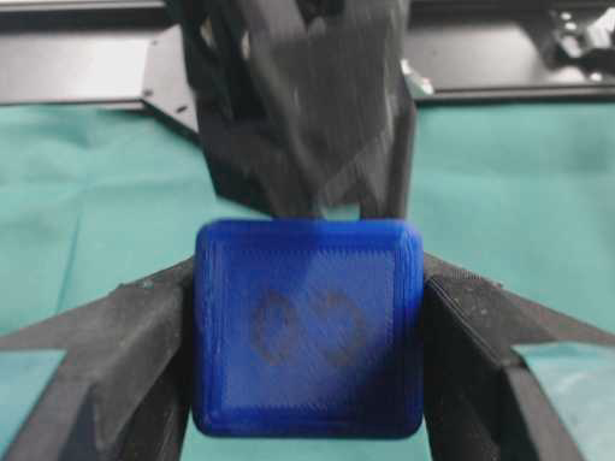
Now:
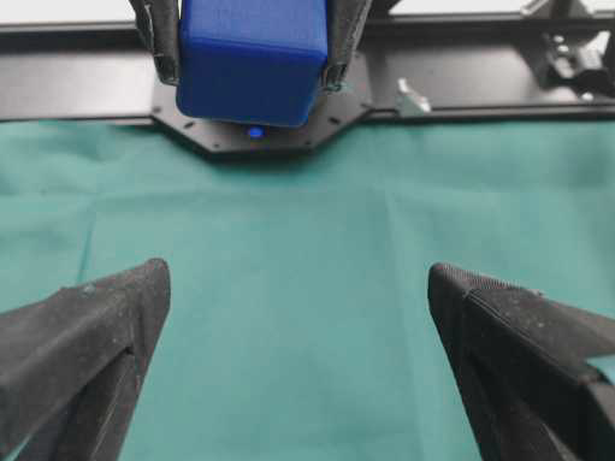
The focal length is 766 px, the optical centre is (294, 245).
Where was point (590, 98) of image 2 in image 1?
[599, 78]
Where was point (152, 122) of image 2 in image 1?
[143, 105]
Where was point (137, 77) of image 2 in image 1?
[129, 58]
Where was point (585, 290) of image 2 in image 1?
[595, 282]
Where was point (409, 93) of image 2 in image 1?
[411, 74]
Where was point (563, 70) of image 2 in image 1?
[571, 49]
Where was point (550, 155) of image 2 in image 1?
[558, 139]
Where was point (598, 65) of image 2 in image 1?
[607, 44]
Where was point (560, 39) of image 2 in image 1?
[567, 16]
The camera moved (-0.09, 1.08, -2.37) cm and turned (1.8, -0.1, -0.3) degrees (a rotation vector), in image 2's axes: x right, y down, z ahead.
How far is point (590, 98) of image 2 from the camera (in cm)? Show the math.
Same point in image 1: (599, 78)
Lens distortion: small
Corrected for the turn = (599, 78) rotated by (-1.8, 0.1, 0.3) degrees = (599, 105)
Shift in x = 599 − 590 = 9 px, too small to triangulate
Depth ≈ 72.3 cm
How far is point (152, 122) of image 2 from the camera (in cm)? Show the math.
Same point in image 1: (143, 105)
Lens distortion: small
Corrected for the turn = (143, 105) rotated by (-1.8, 0.1, 0.3) degrees = (146, 129)
Shift in y = 129 − 122 = 7 px, too small to triangulate
Depth ≈ 68.5 cm
